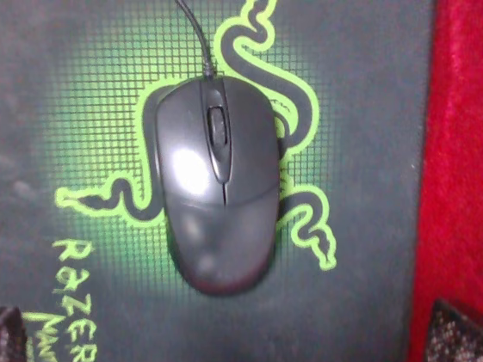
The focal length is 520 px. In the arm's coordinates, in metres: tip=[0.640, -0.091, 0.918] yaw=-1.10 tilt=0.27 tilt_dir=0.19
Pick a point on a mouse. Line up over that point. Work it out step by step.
Mouse: pixel (218, 158)
Spot straight below the gripper: (184, 231)
Offset right in the image ≈ 0.015 m
Offset up in the image ≈ 0.035 m
Image right, in the arm's axes = (cos(yaw), sin(yaw)) = (cos(-1.10), sin(-1.10)) = (0.454, -0.891)
Image up, in the arm's axes = (-sin(yaw), cos(yaw)) = (0.891, 0.454)
Move = offset right * image right + offset up * image up = 0.015 * (0.454, -0.891) + 0.035 * (0.891, 0.454) = (0.038, 0.003) m
Goal = tip + move = (0.640, -0.091) + (0.038, 0.003) = (0.678, -0.088) m
Distance to move = sqrt(0.038^2 + 0.003^2) = 0.038 m
Lined up already (within 0.02 m)? 0.038 >= 0.02, so no
